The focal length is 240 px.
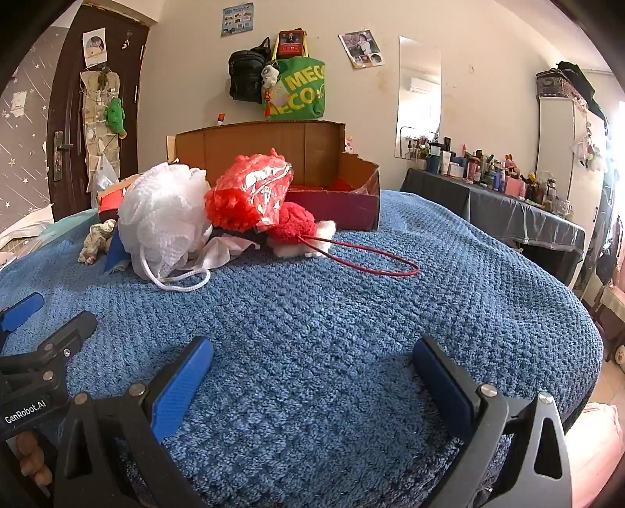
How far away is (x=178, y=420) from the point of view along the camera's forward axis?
0.064m

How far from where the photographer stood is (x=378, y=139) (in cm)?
123.4

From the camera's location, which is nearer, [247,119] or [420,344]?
[420,344]

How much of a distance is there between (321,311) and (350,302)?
0.020 m

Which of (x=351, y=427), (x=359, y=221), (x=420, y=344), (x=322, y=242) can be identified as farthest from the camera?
(x=359, y=221)

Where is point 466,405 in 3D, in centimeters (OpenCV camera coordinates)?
(5.0, 4.3, 5.6)

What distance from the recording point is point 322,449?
0.212ft

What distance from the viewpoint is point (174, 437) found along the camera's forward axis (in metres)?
0.061

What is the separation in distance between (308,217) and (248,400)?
0.465 ft

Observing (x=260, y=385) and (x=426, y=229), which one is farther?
(x=426, y=229)

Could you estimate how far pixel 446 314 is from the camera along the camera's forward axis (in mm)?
130

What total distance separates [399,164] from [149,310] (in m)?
1.505

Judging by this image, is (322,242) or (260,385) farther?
(322,242)

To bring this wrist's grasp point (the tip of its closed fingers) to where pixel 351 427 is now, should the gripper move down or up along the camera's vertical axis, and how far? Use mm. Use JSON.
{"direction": "down", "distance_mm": 20}

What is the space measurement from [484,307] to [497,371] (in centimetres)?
5.7

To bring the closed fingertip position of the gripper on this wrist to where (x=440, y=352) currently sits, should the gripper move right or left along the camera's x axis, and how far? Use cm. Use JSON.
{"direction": "right", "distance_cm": 5.1}

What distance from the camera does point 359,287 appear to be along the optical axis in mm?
157

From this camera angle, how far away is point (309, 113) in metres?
1.070

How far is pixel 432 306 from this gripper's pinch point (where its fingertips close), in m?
0.076

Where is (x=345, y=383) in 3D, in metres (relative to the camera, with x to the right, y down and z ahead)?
(0.013, 0.046, 0.090)

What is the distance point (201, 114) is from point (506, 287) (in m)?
1.622

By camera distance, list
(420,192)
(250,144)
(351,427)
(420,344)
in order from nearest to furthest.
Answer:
(351,427)
(420,344)
(250,144)
(420,192)

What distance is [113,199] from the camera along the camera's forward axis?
238 millimetres

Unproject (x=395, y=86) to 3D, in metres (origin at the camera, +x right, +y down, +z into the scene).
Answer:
(0.491, -1.110, 1.055)

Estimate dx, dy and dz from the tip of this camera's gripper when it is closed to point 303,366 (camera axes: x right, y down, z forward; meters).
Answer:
(-0.005, 0.005, -0.031)

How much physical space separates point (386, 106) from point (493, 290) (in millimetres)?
1420

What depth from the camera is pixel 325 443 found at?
0.067 m
